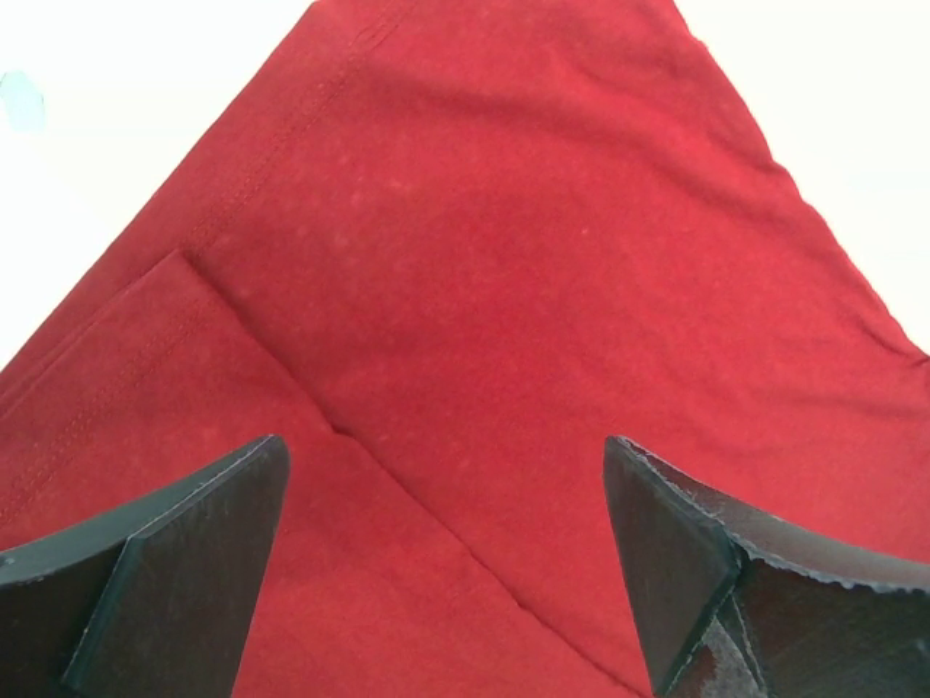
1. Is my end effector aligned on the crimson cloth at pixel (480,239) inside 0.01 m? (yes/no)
no
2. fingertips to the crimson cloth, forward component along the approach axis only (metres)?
0.115 m
